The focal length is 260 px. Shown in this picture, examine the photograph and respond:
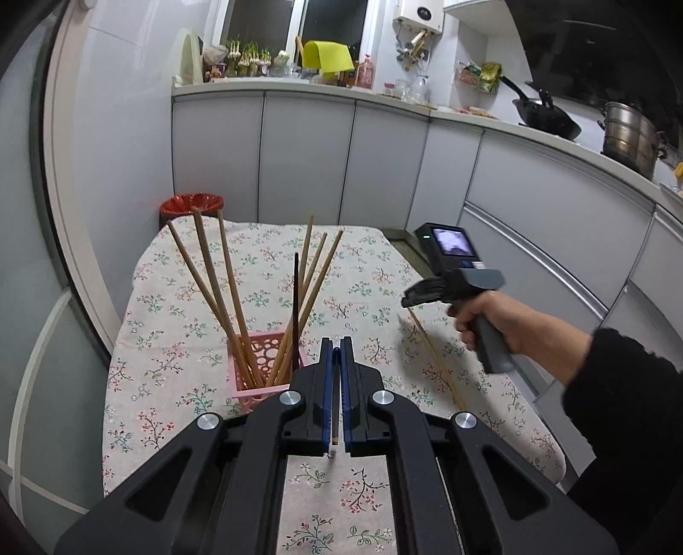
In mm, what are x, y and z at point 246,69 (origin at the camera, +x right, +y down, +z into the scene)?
(-542, -1289, 1135)

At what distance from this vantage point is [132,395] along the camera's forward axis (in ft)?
0.821

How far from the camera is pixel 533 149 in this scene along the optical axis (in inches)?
23.55

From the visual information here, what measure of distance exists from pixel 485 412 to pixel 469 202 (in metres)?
0.889

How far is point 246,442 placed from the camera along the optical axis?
0.192ft

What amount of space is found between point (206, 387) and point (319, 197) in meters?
1.061

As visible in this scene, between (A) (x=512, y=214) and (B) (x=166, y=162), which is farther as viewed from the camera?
(B) (x=166, y=162)

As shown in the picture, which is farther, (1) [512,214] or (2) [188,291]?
(1) [512,214]

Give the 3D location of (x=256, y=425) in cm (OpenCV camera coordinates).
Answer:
(-2.3, 4.1, 6.5)

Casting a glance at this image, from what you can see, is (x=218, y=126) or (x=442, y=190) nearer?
(x=218, y=126)

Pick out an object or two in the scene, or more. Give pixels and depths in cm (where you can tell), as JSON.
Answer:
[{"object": "red-lined bin", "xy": [192, 204]}, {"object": "floral tablecloth", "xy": [366, 273], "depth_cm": 57.6}, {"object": "pink perforated holder", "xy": [261, 376], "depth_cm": 28.2}, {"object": "thin wooden chopstick", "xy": [335, 431]}, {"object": "wok", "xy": [547, 118]}]

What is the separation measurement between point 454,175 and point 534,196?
0.428m

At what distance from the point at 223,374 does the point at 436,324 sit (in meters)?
0.369

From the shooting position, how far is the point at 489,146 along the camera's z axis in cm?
78.6

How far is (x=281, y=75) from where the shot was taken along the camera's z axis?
48.96 inches

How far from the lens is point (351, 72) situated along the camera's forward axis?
1.310 m

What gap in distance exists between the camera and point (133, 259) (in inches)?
24.39

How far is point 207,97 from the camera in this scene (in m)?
0.783
